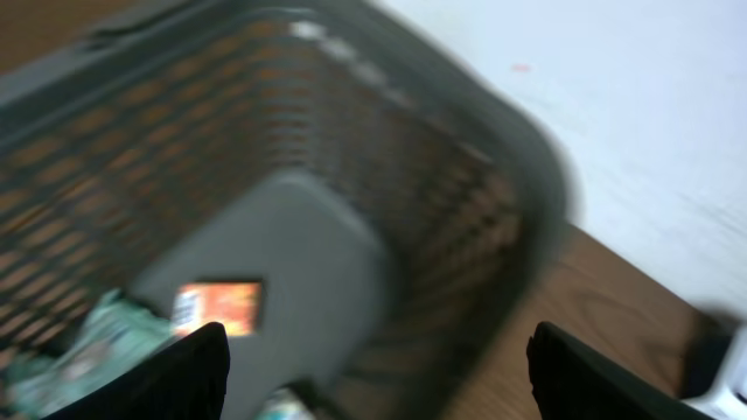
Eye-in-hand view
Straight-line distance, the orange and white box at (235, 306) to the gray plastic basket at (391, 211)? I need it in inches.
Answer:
~7.6 inches.
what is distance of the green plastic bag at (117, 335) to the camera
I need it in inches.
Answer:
~13.7 inches.
